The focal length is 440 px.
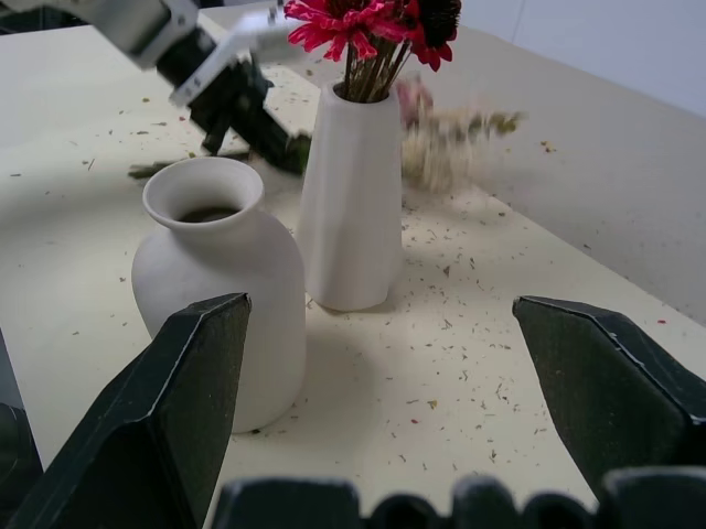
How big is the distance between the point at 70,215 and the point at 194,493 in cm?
36.5

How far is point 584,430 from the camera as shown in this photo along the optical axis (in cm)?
7.7

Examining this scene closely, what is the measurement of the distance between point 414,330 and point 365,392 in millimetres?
59

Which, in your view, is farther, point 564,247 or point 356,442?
point 564,247

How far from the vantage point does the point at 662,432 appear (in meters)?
0.060

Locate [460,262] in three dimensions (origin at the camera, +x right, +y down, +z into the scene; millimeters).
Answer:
(89, 2, 349)

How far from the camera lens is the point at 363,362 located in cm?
27.6

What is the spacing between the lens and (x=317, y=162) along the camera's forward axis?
0.807 ft

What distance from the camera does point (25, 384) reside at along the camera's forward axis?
251 millimetres

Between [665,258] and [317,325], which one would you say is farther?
[665,258]

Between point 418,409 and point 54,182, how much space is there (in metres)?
0.369

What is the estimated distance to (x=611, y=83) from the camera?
66.2cm

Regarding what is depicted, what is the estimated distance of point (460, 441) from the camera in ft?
0.797

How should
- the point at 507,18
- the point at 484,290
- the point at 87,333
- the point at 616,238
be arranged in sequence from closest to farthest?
the point at 87,333
the point at 484,290
the point at 616,238
the point at 507,18

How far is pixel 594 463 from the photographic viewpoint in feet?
0.244

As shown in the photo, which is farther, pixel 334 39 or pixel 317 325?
pixel 317 325

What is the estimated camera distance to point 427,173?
1.407ft

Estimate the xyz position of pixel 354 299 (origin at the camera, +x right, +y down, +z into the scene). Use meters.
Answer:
(0.004, 0.026, 0.294)

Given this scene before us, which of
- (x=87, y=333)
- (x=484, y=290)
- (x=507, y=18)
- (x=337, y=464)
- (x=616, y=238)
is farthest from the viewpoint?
(x=507, y=18)

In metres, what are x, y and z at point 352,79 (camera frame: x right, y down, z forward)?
(0.002, -0.091, 0.221)

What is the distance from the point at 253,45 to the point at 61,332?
0.234m

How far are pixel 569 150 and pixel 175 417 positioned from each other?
1.750 feet

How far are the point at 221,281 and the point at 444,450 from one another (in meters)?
0.157
